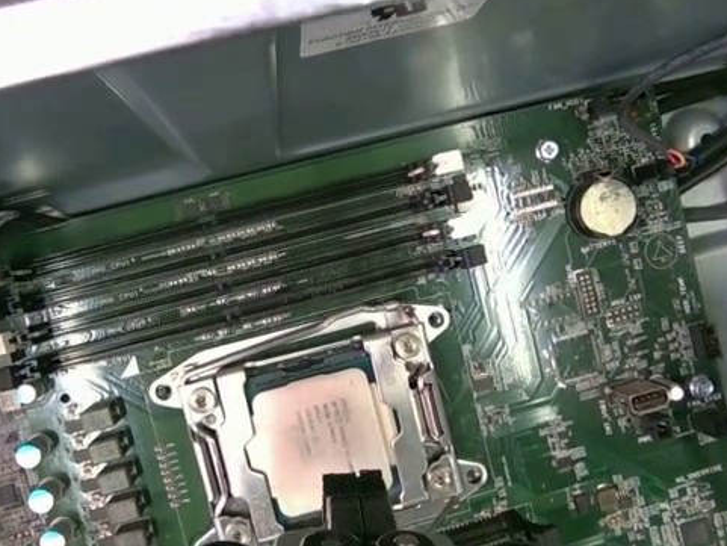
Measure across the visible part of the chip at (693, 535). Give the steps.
Real span ≈ 1.3 cm
Edges: (680, 539), (715, 530)
Span in pixels = √((715 - 680)² + (539 - 530)²) = 36 px
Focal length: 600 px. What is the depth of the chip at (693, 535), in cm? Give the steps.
Depth = focal length × real span / span in pixels = 600 × 1.3 / 36 = 21.7 cm
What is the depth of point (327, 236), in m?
0.200
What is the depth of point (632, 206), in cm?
20.3
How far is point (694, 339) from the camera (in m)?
0.211
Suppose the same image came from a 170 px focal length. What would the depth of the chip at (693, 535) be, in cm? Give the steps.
Depth = focal length × real span / span in pixels = 170 × 1.3 / 36 = 6.1 cm
